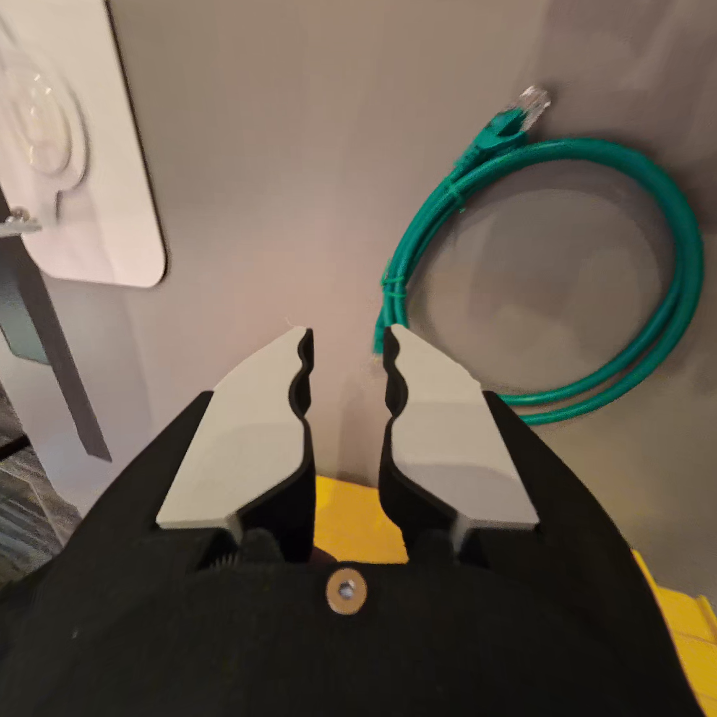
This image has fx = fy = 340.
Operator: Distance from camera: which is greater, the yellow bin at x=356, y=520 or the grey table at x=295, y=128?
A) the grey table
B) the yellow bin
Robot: B
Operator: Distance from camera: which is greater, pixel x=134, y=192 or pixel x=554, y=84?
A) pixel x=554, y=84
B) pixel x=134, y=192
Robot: B
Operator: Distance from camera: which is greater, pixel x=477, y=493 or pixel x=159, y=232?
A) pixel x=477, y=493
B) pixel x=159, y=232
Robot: B
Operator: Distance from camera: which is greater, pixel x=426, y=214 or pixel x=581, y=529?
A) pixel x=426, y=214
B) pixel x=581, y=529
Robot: A
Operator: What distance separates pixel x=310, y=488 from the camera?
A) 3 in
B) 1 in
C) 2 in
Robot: A
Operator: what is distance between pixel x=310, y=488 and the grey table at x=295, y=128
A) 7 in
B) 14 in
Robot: A
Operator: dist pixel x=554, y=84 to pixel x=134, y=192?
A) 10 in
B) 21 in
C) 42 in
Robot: A
